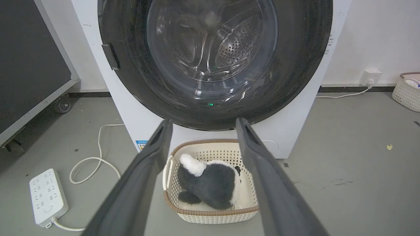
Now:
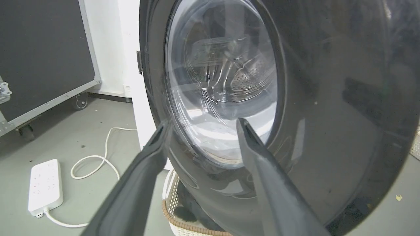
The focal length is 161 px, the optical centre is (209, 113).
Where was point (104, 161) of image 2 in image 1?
[101, 161]
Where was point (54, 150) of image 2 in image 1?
[48, 159]
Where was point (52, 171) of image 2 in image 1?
[50, 181]
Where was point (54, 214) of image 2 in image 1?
[62, 222]
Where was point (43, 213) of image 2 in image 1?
[52, 223]
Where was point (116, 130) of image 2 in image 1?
[107, 128]
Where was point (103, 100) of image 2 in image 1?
[86, 98]
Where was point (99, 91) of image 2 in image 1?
[80, 90]
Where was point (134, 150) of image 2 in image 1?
[128, 145]
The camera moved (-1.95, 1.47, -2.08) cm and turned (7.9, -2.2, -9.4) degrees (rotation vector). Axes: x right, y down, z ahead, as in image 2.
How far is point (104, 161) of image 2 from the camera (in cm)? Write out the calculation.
In image 1: (101, 161)
Lens distortion: small
Corrected for the turn = (101, 161) rotated by (-7.9, 2.2, 9.4) degrees = (97, 166)
Disparity in x = 97 - 104 = -7 px, too small to triangulate
Depth by eye ≈ 72.1 cm
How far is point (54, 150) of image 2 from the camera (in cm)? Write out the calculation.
In image 1: (48, 159)
Lens distortion: too large to triangulate
Depth by eye ≈ 76.2 cm
